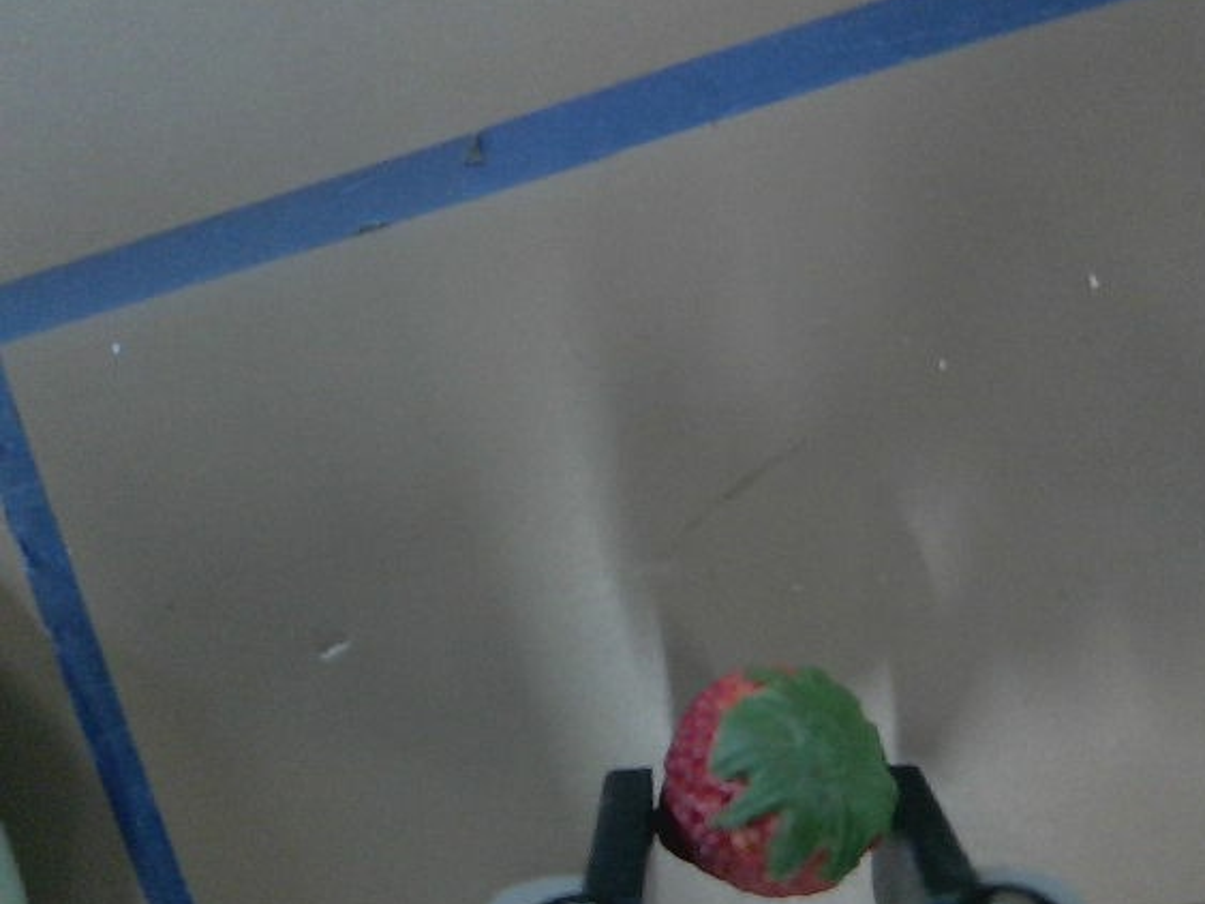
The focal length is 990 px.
Q: Determine whether the small red strawberry is narrower than 0.07 m.
a: No b: Yes
A: b
